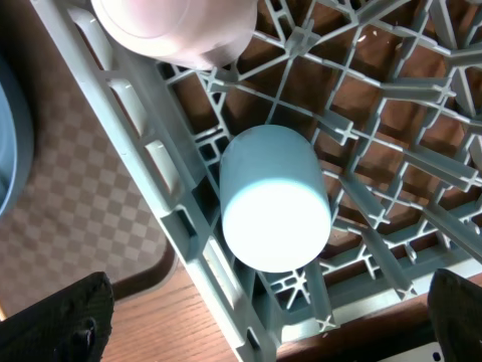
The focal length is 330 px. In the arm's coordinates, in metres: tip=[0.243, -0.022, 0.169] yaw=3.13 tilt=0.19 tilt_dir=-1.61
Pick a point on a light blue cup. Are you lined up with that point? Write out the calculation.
Light blue cup: pixel (274, 199)
Where the gripper would land: (263, 213)
Gap right in the picture ≈ 0.006 m
Gap up in the picture ≈ 0.007 m
Picture right, in the arm's axes = (cos(yaw), sin(yaw)) = (cos(3.13), sin(3.13)) = (-1.000, 0.012)
Picture up, in the arm's axes = (-sin(yaw), cos(yaw)) = (-0.012, -1.000)
Move = gap right × picture right + gap up × picture up = 0.006 × (-1.000, 0.012) + 0.007 × (-0.012, -1.000) = (-0.006, -0.007) m
New position = tip + move = (0.243, -0.022) + (-0.006, -0.007) = (0.237, -0.029) m
Distance to move = √((-0.006)² + (-0.007)²) = 0.009 m
Lined up (within 0.02 m)? 0.009 < 0.02, so yes
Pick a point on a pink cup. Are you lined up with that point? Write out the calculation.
Pink cup: pixel (176, 24)
Where the gripper would land: (263, 213)
Gap right in the picture ≈ -0.039 m
Gap up in the picture ≈ 0.089 m
Picture right, in the arm's axes = (cos(yaw), sin(yaw)) = (cos(3.13), sin(3.13)) = (-1.000, 0.012)
Picture up, in the arm's axes = (-sin(yaw), cos(yaw)) = (-0.012, -1.000)
Move = gap right × picture right + gap up × picture up = -0.039 × (-1.000, 0.012) + 0.089 × (-0.012, -1.000) = (0.038, -0.089) m
New position = tip + move = (0.243, -0.022) + (0.038, -0.089) = (0.281, -0.111) m
Distance to move = √(0.038² + (-0.089)²) = 0.097 m
Lined up (within 0.02 m)? 0.097 ≥ 0.02, so no
